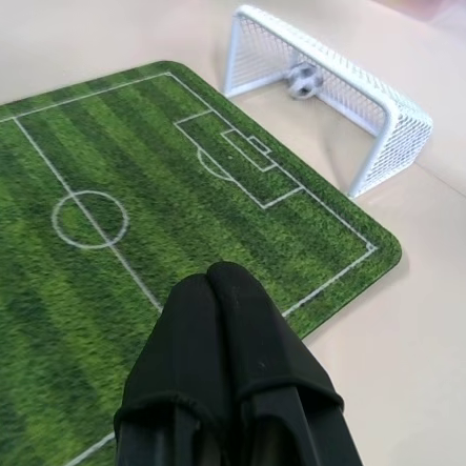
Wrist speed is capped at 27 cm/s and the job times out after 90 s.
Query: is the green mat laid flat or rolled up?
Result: Laid flat
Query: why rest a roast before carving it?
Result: Resting lets the juices settle so less runs out when the meat is cut.
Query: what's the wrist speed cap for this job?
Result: The wrist speed cap is 27 cm/s.
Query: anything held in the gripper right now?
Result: No, the gripper doesn't appear to be holding anything.
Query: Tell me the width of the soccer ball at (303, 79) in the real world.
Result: 23 mm
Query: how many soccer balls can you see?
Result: There is one soccer ball.
